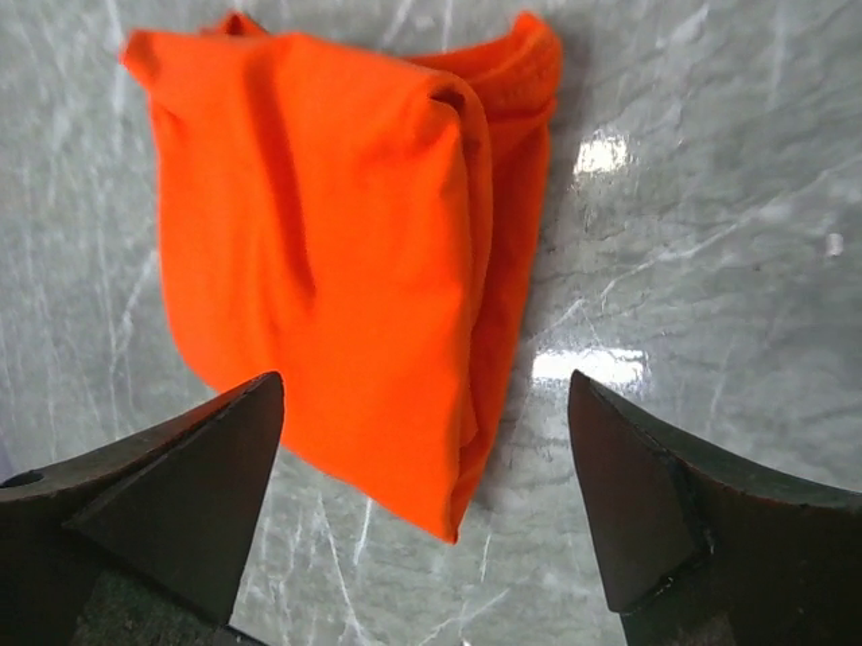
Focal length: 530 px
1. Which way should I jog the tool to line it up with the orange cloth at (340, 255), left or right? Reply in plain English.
Relative to the gripper, the orange cloth is on the left.
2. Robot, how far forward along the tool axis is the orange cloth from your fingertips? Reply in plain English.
In the gripper's forward direction, the gap from the tips to the orange cloth measures 9.2 centimeters.
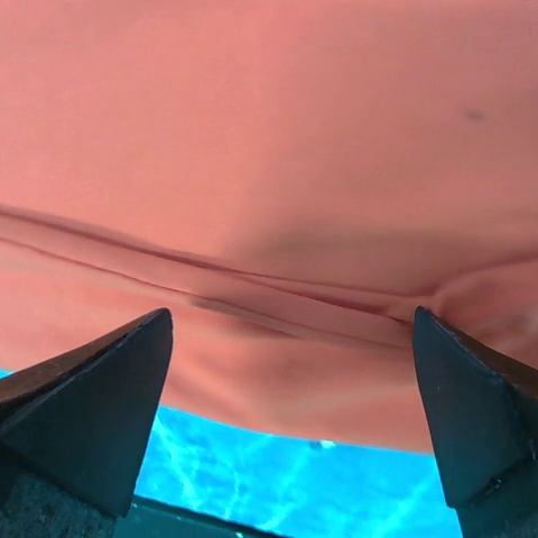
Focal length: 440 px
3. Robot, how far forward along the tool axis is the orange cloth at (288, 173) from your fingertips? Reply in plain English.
In the gripper's forward direction, the gap from the tips to the orange cloth measures 3.9 centimeters.
